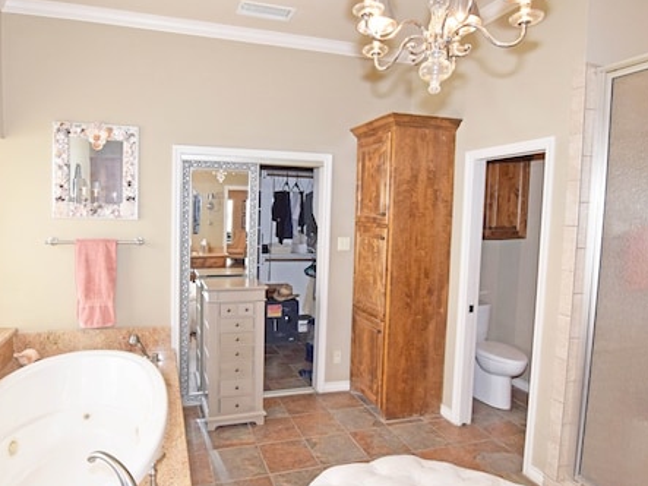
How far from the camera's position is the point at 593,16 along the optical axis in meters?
2.30

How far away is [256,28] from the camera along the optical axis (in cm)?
300

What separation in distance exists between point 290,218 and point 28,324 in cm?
242

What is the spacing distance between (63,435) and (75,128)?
2044 mm

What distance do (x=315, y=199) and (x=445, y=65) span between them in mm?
2157

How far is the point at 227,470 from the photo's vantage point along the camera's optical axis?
246 cm

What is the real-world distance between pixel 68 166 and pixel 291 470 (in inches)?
99.9

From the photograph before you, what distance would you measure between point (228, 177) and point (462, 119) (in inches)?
71.7

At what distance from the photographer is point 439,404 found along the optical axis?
339cm

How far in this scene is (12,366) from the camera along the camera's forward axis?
2516 mm

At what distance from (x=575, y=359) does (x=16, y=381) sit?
3.17 metres

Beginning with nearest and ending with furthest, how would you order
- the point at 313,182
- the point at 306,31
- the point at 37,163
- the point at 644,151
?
the point at 644,151
the point at 37,163
the point at 306,31
the point at 313,182

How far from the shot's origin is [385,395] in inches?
125

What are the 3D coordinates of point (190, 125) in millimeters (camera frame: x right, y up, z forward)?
(-1030, 904, 2969)

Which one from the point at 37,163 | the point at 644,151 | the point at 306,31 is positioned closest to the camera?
the point at 644,151

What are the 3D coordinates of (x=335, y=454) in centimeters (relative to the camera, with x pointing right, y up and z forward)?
(6, -139, 274)

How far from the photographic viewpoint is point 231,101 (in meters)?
3.07

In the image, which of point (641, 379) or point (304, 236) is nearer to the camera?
point (641, 379)

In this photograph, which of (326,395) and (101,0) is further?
(326,395)

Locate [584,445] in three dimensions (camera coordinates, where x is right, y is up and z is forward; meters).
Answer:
(1.38, -1.09, 2.44)

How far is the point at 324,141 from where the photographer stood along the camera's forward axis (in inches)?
134

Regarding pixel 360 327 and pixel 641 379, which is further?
pixel 360 327

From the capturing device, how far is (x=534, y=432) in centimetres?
266
